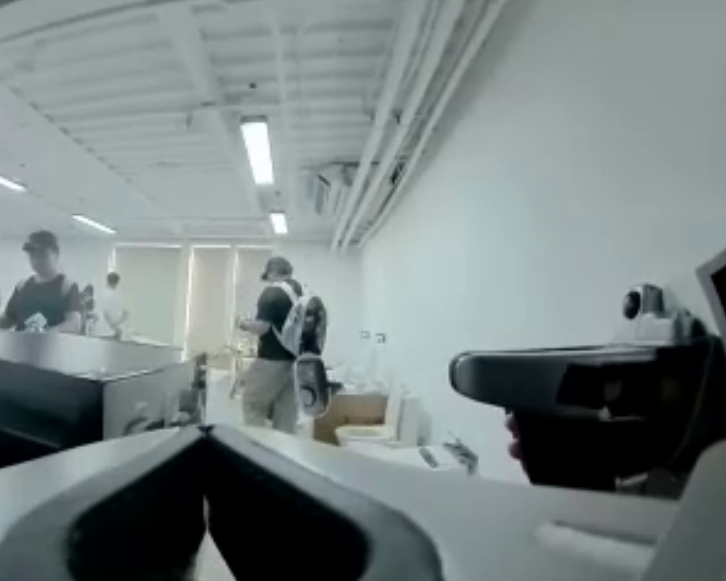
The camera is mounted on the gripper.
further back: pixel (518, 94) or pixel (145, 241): Pixel (145, 241).
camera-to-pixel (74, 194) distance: 3.5 meters.
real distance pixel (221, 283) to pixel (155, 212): 1.3 meters.
